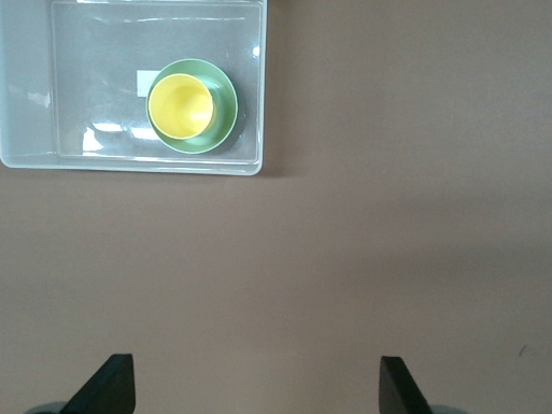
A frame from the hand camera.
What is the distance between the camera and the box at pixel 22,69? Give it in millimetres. 549mm.
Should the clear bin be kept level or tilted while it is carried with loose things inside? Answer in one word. Level
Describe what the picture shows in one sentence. A yellow cup sits inside a green bowl in a clear plastic bin on a plain tan surface, with two dark gripper fingers at the bottom edge.
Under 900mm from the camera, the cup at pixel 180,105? Yes.
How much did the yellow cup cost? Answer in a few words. Can't tell from the photo.
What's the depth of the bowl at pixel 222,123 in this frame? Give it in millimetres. 531mm.
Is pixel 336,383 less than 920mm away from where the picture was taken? Yes.
